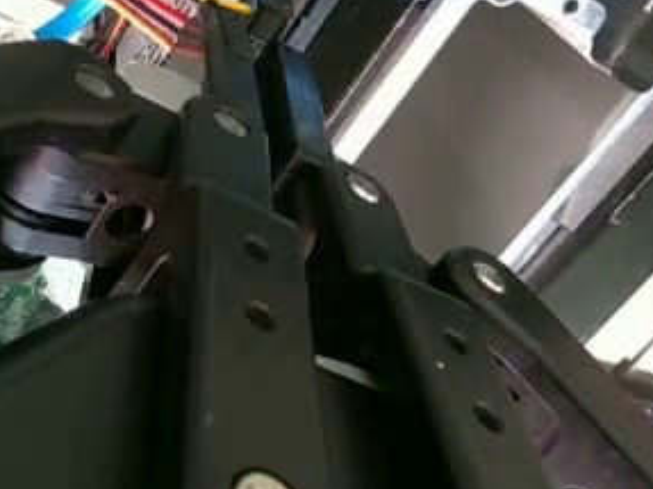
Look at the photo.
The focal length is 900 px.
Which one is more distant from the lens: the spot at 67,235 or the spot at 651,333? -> spot at 651,333
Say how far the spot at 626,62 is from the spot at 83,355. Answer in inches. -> 5.3
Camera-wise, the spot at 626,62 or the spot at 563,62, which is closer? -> spot at 626,62
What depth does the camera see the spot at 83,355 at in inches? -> 3.1
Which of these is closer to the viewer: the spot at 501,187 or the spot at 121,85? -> spot at 121,85
